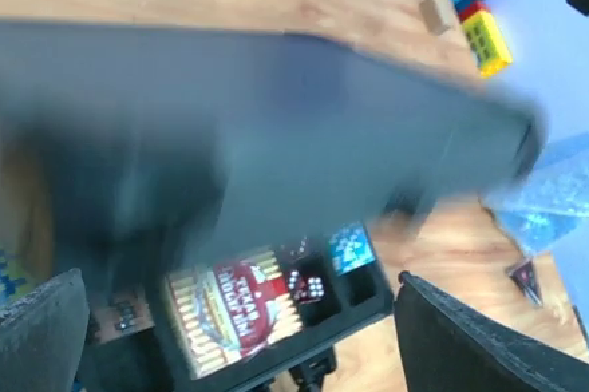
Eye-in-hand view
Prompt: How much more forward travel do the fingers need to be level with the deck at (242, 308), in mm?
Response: 102 mm

